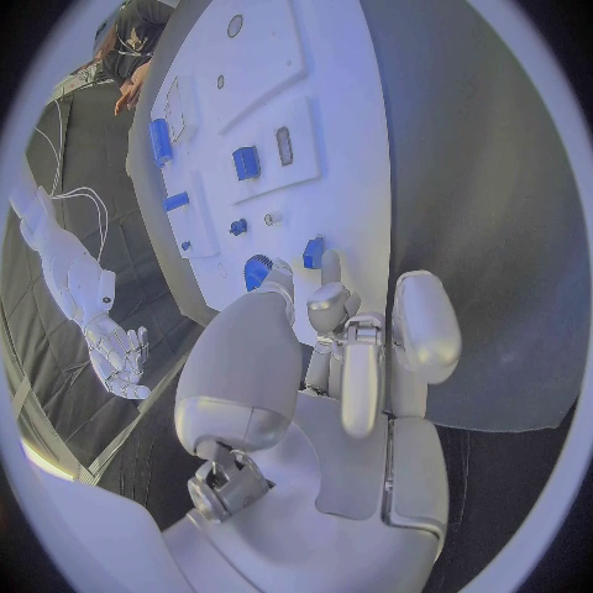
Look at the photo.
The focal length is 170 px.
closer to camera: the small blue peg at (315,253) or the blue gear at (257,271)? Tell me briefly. The small blue peg, by the look of it.
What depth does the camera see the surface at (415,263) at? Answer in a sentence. The surface at (415,263) sits about 0.116 m away.
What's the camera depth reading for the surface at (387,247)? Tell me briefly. 0.120 m.
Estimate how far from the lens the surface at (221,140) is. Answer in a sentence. The depth is 0.144 m.
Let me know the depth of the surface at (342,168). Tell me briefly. 0.109 m, roughly.
